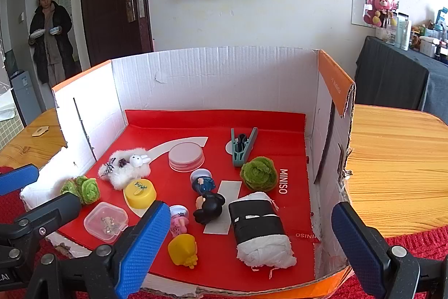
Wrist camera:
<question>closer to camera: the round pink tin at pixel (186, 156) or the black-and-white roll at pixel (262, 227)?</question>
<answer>black-and-white roll</answer>
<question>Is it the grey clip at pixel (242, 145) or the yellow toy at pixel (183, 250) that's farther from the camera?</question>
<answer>grey clip</answer>
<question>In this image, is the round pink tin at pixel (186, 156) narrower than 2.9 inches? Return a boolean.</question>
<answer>True</answer>
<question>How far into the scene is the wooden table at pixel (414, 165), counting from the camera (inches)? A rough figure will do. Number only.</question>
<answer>9</answer>
